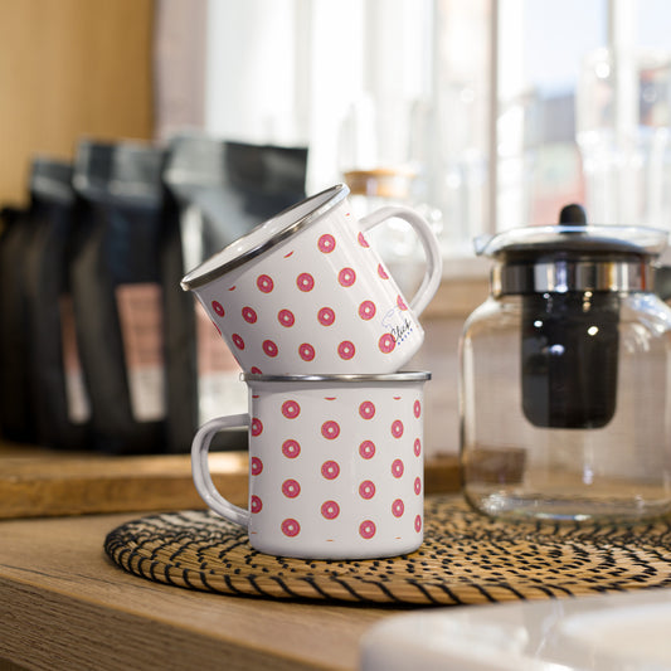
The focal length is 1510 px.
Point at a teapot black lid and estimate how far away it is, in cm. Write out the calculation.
Location: (573, 239)
Opposite edges: (475, 242), (666, 237)
Apparent size = √((666 - 475)² + (242 - 237)²) = 191 px
Actual size ≈ 9.7 cm
Distance = focal length · actual size / apparent size = 1510 · 9.7 / 191 = 76.7 cm
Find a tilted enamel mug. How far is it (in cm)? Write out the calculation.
Location: (315, 291)
Opposite edges: (184, 288), (436, 288)
Apparent size = 436 - 184 = 252 px
Actual size ≈ 11.0 cm
Distance = focal length · actual size / apparent size = 1510 · 11.0 / 252 = 65.9 cm
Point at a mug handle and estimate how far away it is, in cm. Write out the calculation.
Location: (205, 472)
Opposite edges: (212, 419), (222, 516)
Apparent size = √((222 - 212)² + (516 - 419)²) = 98 px
Actual size ≈ 4.6 cm
Distance = focal length · actual size / apparent size = 1510 · 4.6 / 98 = 70.9 cm
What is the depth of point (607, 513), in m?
0.788
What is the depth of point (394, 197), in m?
1.111
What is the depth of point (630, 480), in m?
0.818
